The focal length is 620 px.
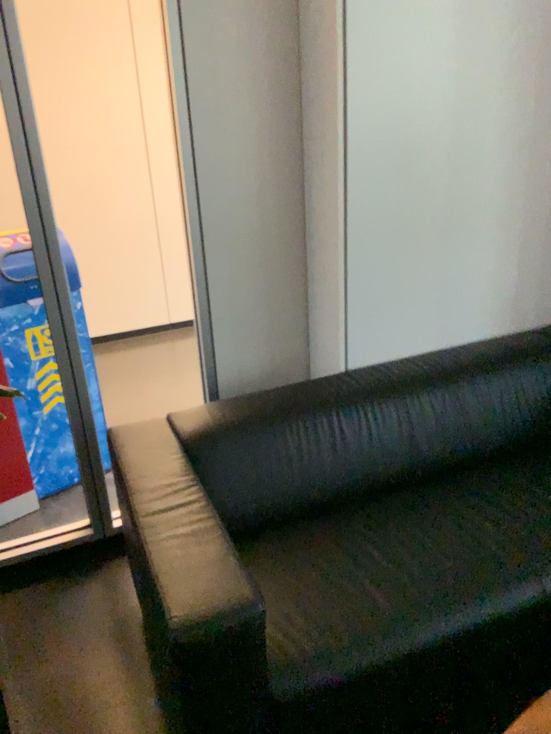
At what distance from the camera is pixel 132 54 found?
12.2ft

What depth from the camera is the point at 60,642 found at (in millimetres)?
1905

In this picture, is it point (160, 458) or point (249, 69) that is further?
point (249, 69)

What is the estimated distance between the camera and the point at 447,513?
1.77 meters

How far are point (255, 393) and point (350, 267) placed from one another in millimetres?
576

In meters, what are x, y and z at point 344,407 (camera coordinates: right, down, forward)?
(0.21, 0.15, 1.88)

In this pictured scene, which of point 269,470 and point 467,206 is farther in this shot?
point 467,206

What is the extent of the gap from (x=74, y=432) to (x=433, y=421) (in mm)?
1165

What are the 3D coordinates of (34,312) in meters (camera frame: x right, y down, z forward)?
(-0.92, -0.18, 2.37)

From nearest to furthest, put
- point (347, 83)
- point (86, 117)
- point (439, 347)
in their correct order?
point (347, 83) < point (439, 347) < point (86, 117)

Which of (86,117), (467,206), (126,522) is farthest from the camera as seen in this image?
(86,117)

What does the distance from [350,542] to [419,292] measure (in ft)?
2.95

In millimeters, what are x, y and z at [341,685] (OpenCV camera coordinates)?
(144, 698, 1316)

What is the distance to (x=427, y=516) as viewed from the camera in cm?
175

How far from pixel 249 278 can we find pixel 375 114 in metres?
0.66

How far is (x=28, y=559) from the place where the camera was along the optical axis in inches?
85.4

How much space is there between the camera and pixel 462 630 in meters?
1.40

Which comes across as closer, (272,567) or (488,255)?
(272,567)

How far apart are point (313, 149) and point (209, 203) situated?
37cm

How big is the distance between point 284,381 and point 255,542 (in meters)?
0.76

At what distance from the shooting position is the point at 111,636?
1909 millimetres

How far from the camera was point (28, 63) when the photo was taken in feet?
11.5

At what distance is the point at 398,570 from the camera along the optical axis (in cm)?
153
